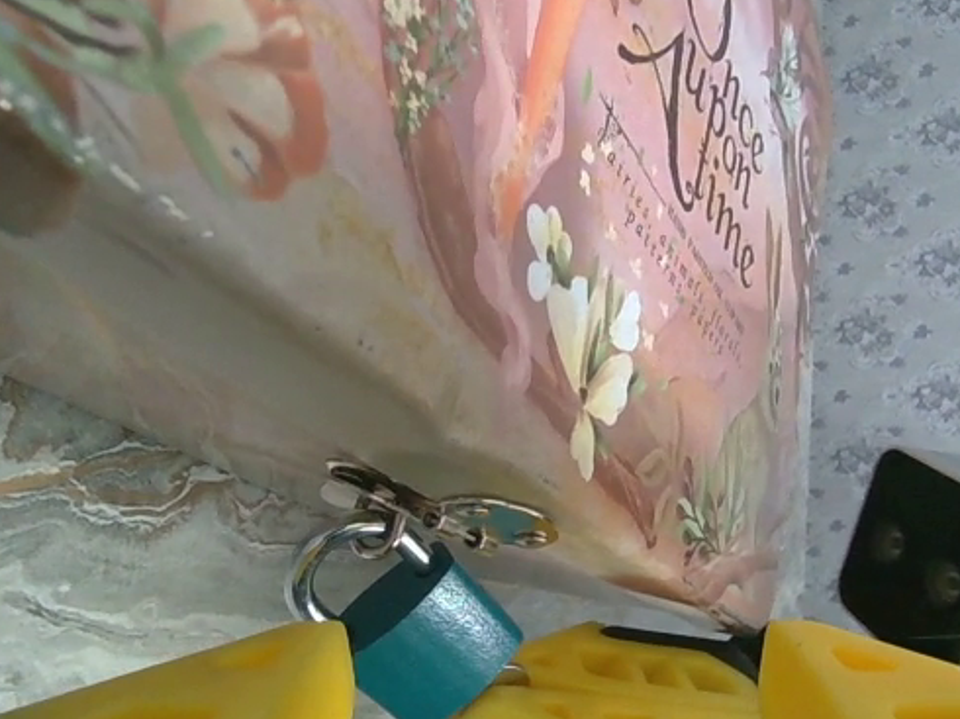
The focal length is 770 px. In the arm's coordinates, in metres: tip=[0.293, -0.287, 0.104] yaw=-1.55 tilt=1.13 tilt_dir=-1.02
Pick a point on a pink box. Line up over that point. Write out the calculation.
Pink box: at (653, 198)
Where the gripper would land: (118, 578)
Gap right in the picture: about 0.035 m
Gap up in the picture: about 0.065 m
Picture right, in the arm's axes = (cos(yaw), sin(yaw)) = (cos(-1.55), sin(-1.55)) = (0.021, -1.000)
Picture up, in the arm's axes = (-sin(yaw), cos(yaw)) = (1.000, 0.021)
Move = gap right * picture right + gap up * picture up = 0.035 * (0.021, -1.000) + 0.065 * (1.000, 0.021) = (0.066, -0.034) m
Goal = tip + move = (0.293, -0.287) + (0.066, -0.034) = (0.359, -0.321) m
Distance to move = sqrt(0.066^2 + (-0.034)^2) = 0.074 m
Lined up already (within 0.02 m)? 0.074 >= 0.02, so no
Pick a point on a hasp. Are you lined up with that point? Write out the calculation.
Hasp: at (433, 502)
Where the gripper would land: (118, 578)
Gap right in the picture: about 0.010 m
Gap up in the picture: about 0.017 m
Picture right, in the arm's axes = (cos(yaw), sin(yaw)) = (cos(-1.55), sin(-1.55)) = (0.021, -1.000)
Picture up, in the arm's axes = (-sin(yaw), cos(yaw)) = (1.000, 0.021)
Move = gap right * picture right + gap up * picture up = 0.010 * (0.021, -1.000) + 0.017 * (1.000, 0.021) = (0.017, -0.010) m
Goal = tip + move = (0.293, -0.287) + (0.017, -0.010) = (0.310, -0.297) m
Distance to move = sqrt(0.017^2 + (-0.010)^2) = 0.01972 m
Lined up (within 0.02 m)? 0.01972 < 0.02, so yes
